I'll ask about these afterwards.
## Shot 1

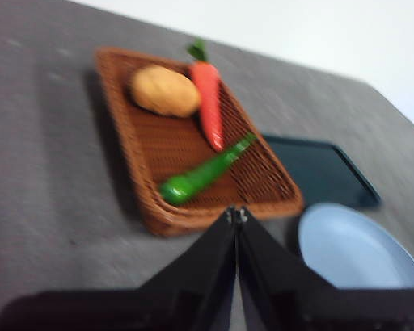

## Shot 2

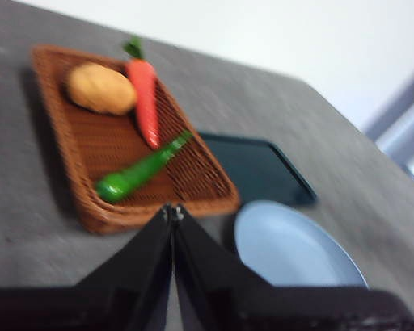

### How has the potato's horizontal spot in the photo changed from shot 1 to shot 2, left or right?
Left.

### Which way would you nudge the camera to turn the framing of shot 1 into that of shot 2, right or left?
Right.

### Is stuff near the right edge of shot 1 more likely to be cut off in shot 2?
No.

